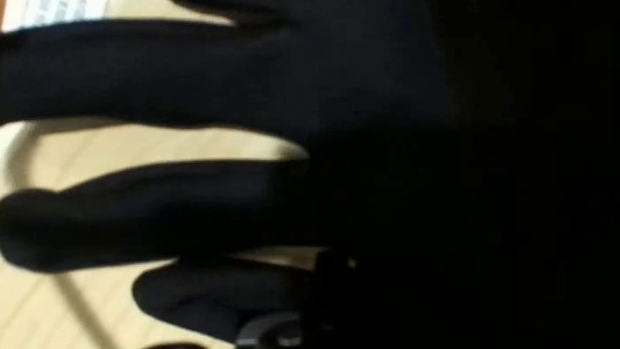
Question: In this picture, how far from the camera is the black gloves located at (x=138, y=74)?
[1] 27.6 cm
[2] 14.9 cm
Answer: 2

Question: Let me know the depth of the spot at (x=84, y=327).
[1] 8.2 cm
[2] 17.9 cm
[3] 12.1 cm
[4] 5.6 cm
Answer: 2

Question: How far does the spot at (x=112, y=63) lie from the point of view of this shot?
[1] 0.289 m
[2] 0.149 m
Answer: 2

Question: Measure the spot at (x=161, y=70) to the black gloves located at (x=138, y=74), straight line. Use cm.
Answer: 0.5 cm

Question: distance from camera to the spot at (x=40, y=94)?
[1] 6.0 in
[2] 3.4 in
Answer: 1

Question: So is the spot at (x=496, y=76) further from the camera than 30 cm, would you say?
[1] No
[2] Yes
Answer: 1

